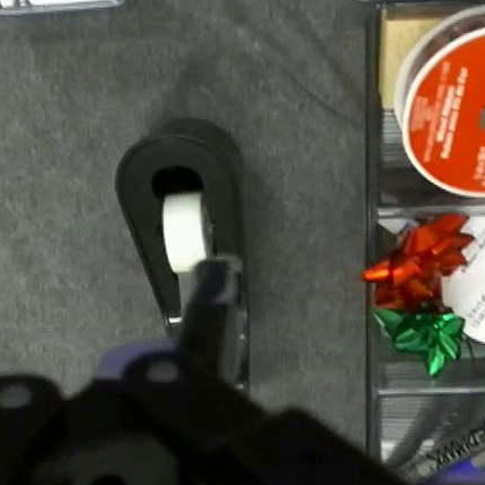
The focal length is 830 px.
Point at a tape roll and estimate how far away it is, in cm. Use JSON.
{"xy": [186, 219], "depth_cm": 44.1}
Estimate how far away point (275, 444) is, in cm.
9.3
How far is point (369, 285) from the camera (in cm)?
46.0
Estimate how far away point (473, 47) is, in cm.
39.8
